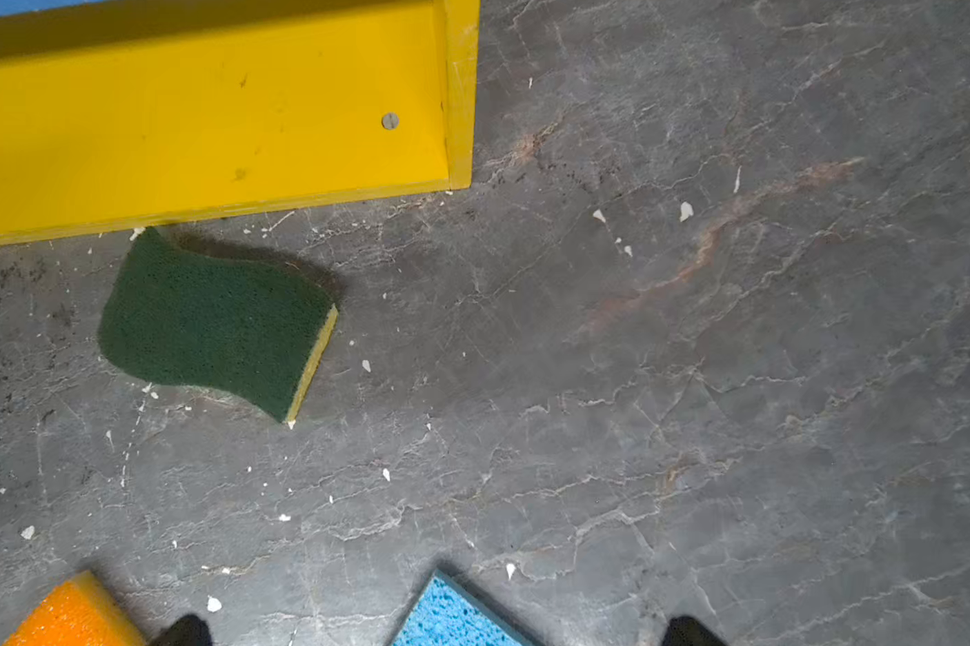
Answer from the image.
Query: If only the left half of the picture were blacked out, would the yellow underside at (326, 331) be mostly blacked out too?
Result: yes
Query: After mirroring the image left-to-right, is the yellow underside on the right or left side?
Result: right
